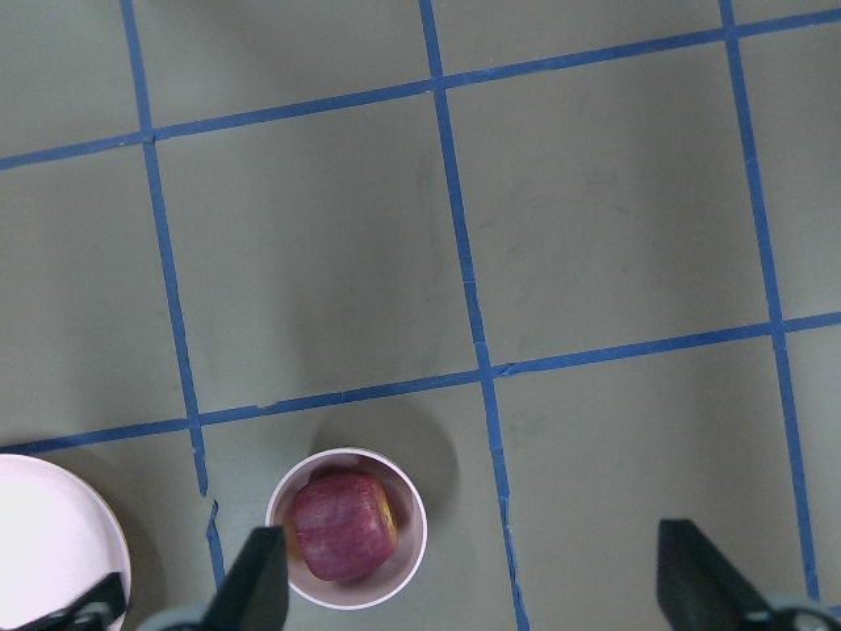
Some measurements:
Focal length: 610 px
**Find which of the dark red apple and the wide pale pink plate @ column 62, row 539 lies farther from the camera.**
the wide pale pink plate

**I'm curious how wide the dark red apple is.**
Around 6.9 cm, I'd say.

**Looking at this photo, what's the depth of the small deep pink bowl?**
That's 45.7 cm.

